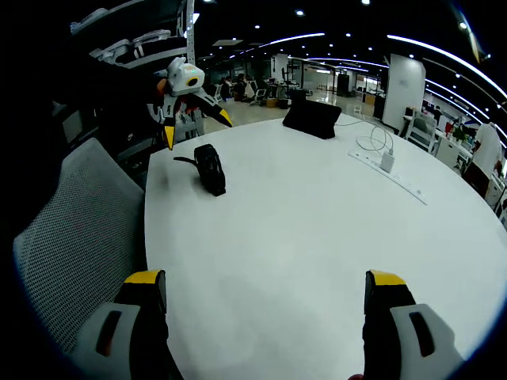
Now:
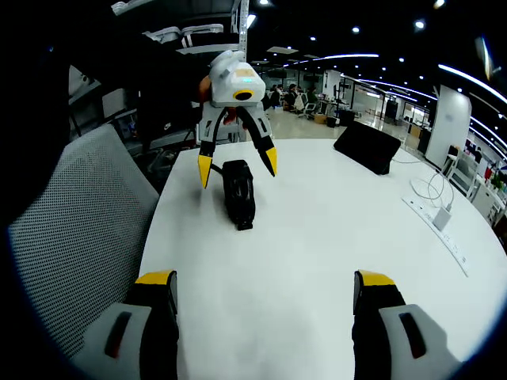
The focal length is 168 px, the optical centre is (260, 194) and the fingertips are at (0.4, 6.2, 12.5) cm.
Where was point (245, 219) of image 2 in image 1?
[218, 187]
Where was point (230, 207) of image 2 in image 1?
[206, 181]
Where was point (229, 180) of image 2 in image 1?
[202, 160]
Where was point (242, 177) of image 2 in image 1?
[210, 155]
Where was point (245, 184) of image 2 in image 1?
[214, 160]
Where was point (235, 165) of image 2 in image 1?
[203, 148]
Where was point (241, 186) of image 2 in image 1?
[211, 162]
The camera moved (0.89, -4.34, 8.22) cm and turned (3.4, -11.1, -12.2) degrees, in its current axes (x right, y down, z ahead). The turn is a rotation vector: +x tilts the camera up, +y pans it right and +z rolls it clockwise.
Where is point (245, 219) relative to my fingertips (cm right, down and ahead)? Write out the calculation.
In image 1: (218, 187)
Lens distortion: small
Without the rotation = (218, 187) rotated by (-3.4, 11.1, 12.2) degrees = (252, 192)
Disparity in y = 192 - 219 = -27 px
Pixels from centre = 192 - 194 = -2 px
Depth = (focal length · move down - pixels from centre · move ahead) / disparity = (168 · (-4.34) - (-2) · 8.22) / (-27) = (-729.12 - (-16.44)) / (-27) = -712.68 / (-27) = 26.4 cm
Right of the camera = (x - centre x) · depth / focal length = (245 - 260) · 26.4 / 168 = -2.4 cm
Down from the camera = (y - centre y) · depth / focal length = (219 - 194) · 26.4 / 168 = 3.9 cm
Offset = (right, down, depth) - fingertips = (-2.4, 3.9, 26.4) - (0.4, 6.2, 12.5) = (-2.8, -2.3, 13.9) cm
Between the fingers? no
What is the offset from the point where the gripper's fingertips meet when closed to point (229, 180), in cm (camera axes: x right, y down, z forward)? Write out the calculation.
In image 1: (202, 160)
Lens distortion: too large to triangulate
Depth by eye ≈ 25.0 cm
Right of the camera = (x - centre x) · depth / focal length = (229 - 260) · 25.0 / 168 = -4.6 cm
Down from the camera = (y - centre y) · depth / focal length = (180 - 194) · 25.0 / 168 = -2.1 cm
Offset = (right, down, depth) - fingertips = (-4.6, -2.1, 25.0) - (0.4, 6.2, 12.5) = (-5.0, -8.3, 12.5) cm
Between the fingers? no
